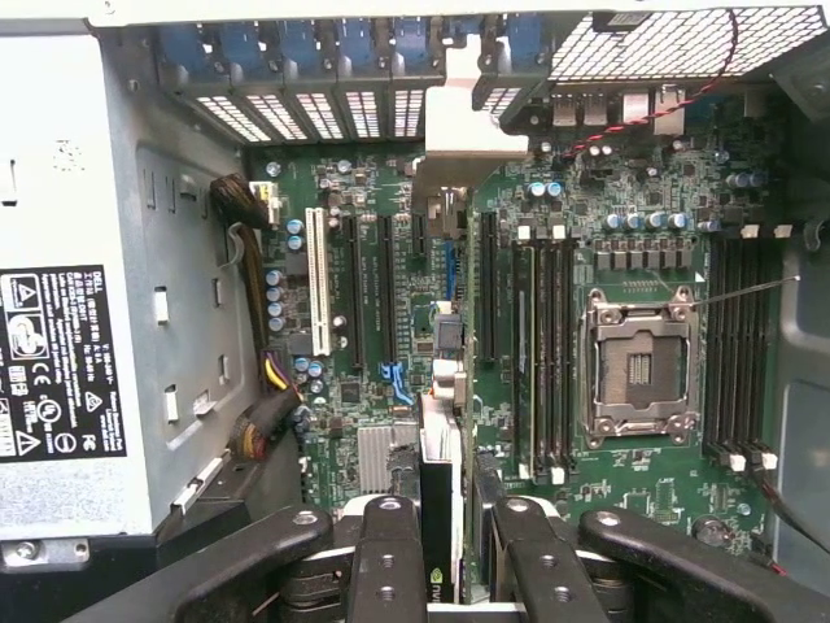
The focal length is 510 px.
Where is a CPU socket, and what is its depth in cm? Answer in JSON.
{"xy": [638, 344], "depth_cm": 31.7}
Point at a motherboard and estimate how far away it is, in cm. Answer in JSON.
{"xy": [620, 386], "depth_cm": 32.0}
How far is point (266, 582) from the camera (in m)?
0.090
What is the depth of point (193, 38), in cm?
17.8
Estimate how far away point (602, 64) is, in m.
0.242
